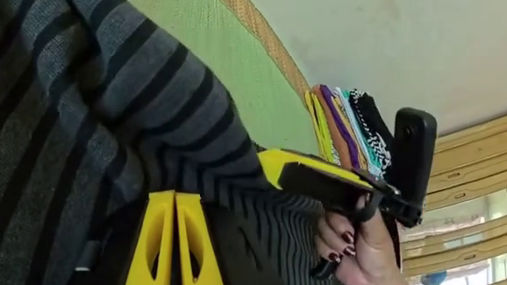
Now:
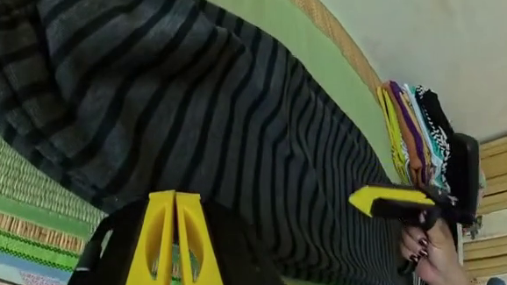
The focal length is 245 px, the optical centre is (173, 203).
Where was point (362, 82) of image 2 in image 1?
[289, 85]
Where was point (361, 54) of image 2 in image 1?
[289, 56]
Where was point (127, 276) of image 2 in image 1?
on the gripper
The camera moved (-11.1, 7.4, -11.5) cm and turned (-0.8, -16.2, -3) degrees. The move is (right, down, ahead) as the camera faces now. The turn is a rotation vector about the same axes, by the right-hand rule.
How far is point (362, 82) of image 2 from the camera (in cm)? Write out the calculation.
In image 1: (289, 85)
Lens distortion: too large to triangulate
Depth by eye: about 68.3 cm
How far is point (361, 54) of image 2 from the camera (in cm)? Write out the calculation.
In image 1: (289, 56)
Lens distortion: too large to triangulate
Depth by eye: about 79.0 cm
